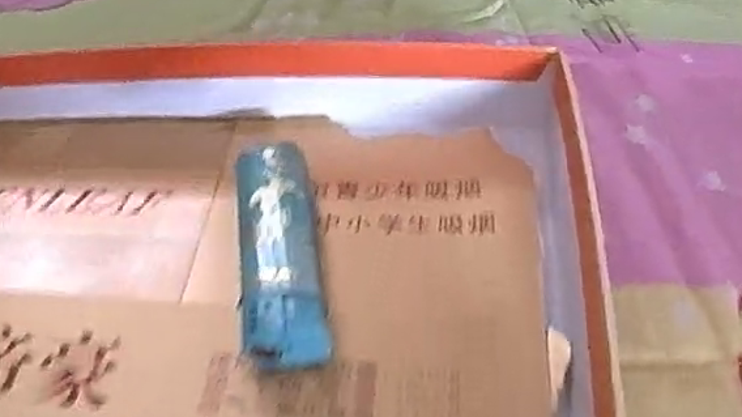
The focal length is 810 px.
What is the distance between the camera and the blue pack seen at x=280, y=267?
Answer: It's about 0.219 meters away.
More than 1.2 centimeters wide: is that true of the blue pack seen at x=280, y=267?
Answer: Yes.
